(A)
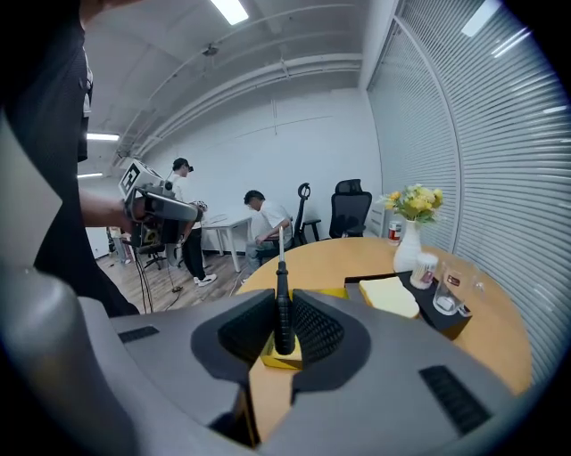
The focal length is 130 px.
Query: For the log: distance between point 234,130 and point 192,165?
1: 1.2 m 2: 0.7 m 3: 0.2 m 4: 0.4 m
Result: 1
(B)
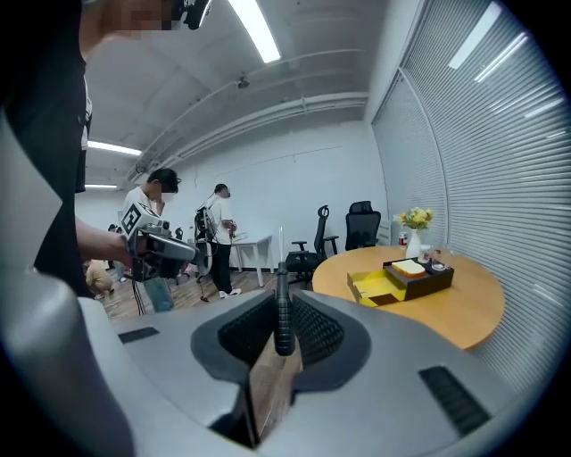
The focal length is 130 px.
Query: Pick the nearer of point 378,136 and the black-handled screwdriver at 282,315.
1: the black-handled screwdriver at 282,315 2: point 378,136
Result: 1
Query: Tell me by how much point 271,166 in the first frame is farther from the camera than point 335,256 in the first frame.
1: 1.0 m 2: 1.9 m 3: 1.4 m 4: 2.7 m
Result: 3
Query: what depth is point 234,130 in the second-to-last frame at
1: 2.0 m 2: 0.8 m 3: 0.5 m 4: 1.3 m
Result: 1
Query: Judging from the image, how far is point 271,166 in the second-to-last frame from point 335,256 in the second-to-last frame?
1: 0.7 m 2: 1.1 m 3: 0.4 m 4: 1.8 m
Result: 4
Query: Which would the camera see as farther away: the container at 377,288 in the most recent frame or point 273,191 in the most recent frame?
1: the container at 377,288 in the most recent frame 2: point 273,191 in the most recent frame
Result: 2
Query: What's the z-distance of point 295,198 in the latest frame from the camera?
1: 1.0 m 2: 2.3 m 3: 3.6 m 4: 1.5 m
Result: 2
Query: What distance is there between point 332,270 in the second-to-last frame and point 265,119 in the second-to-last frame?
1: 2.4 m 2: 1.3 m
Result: 1
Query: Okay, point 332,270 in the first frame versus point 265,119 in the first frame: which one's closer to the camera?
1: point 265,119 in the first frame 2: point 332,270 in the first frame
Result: 2
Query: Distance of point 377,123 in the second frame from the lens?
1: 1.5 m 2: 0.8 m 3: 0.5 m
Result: 1
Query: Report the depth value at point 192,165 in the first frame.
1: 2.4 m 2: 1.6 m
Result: 1
